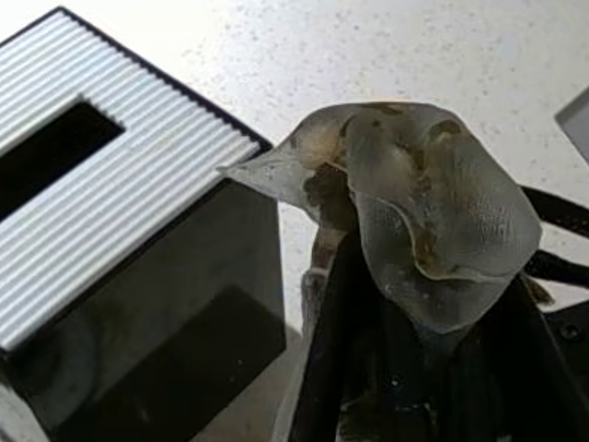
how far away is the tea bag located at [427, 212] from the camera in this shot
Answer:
The depth is 10.9 cm.
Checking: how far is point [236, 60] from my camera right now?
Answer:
Around 64.9 cm.
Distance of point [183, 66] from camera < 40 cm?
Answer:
no
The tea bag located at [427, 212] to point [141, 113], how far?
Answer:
They're about 30.7 cm apart.
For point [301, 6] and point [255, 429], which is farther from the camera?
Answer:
Point [301, 6] is more distant.
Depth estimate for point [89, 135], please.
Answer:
The camera is 42.0 cm from point [89, 135].
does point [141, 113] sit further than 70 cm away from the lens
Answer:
no
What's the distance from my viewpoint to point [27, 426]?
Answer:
Around 39.2 cm.
